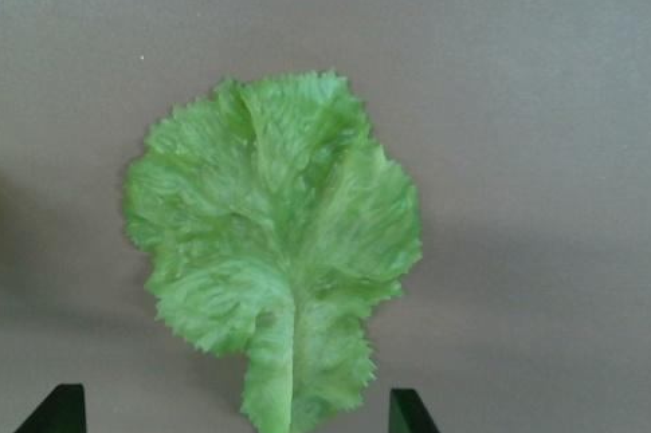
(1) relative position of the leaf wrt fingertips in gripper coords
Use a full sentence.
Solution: In the end effector's own frame, reaching the leaf takes a move of 0.012 m to the right, 0.039 m up and 0.056 m forward.
